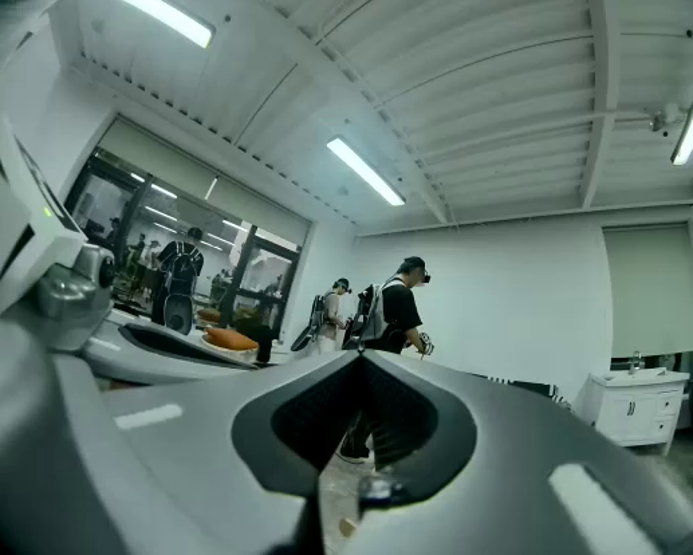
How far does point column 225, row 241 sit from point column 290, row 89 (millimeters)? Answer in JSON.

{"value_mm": 2159}

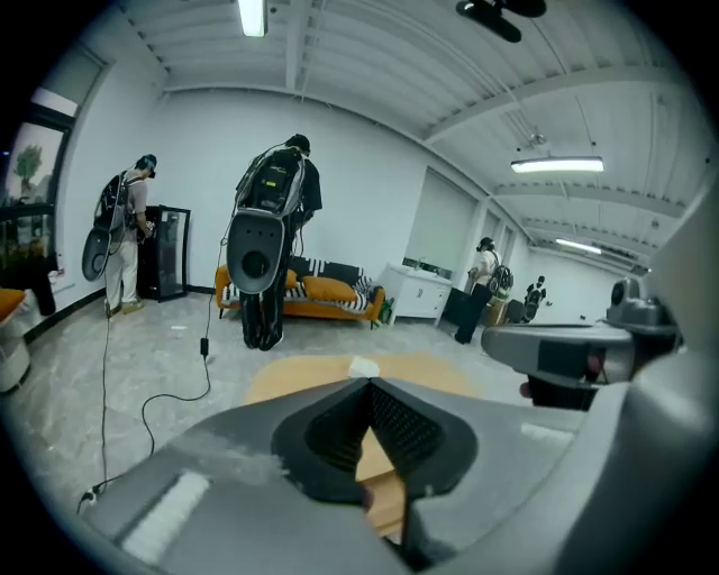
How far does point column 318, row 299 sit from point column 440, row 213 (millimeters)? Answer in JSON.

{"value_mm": 2449}

